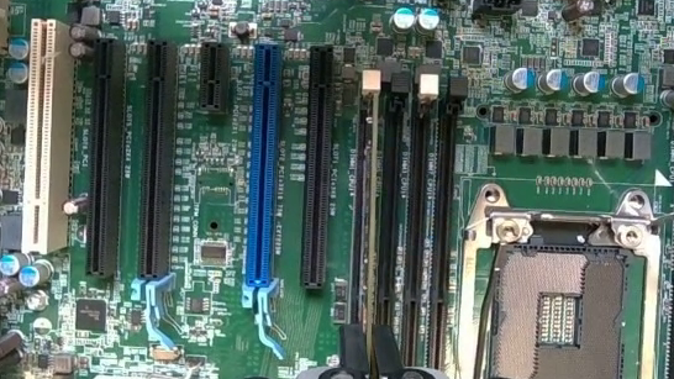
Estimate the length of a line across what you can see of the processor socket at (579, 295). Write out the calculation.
Actual size ≈ 7.8 cm
Endpoints: (460, 289), (658, 300)
Size in pixels = sqrt((658 - 460)^2 + (300 - 289)^2) = 198 px
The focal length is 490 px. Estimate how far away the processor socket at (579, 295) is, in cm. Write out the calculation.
Distance from the camera = focal length * actual size / size in pixels = 490 * 7.8 / 198 = 19.3 cm
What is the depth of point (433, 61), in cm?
18.9
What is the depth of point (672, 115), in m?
0.187
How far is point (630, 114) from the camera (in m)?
0.187
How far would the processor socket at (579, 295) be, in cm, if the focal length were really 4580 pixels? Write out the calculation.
Distance from the camera = focal length * actual size / size in pixels = 4580 * 7.8 / 198 = 180.4 cm
